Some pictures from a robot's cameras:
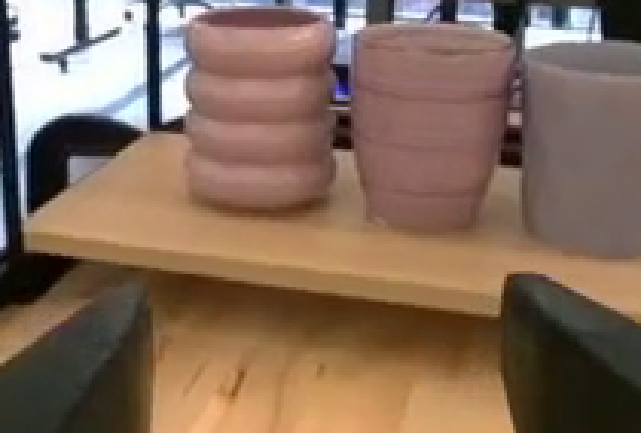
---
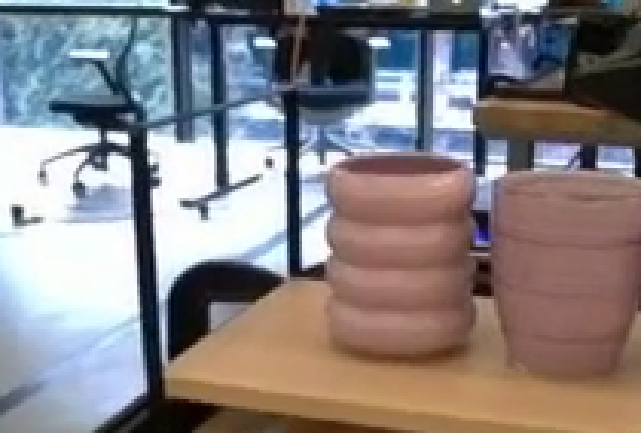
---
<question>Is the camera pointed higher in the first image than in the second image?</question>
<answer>no</answer>
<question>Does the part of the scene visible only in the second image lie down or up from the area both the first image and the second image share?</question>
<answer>up</answer>
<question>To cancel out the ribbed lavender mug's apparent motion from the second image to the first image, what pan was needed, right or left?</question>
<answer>left</answer>
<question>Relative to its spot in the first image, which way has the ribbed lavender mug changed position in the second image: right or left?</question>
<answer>right</answer>
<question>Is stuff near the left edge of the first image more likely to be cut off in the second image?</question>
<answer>no</answer>
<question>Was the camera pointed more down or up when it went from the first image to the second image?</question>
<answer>up</answer>
